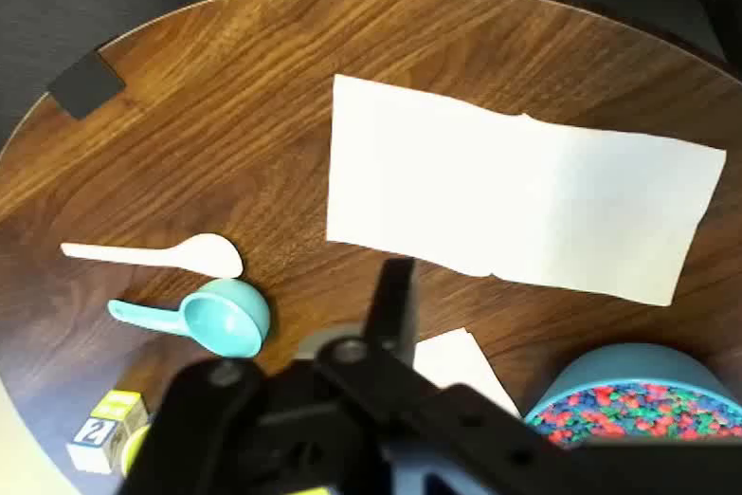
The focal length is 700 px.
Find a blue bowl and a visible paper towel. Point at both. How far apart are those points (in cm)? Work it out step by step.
Blue bowl: at (614, 364), depth ≈ 44.4 cm
Visible paper towel: at (538, 203), depth ≈ 43.4 cm
Gap across the image ≈ 11.4 cm
Depth gap = 44.4 - 43.4 = 1.0 cm
Distance = √(gap across the image² + depth gap²) = √(11.4² + 1.0²) = 11.4 cm
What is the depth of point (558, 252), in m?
0.453
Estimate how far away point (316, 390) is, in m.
0.111
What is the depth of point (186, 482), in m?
0.086
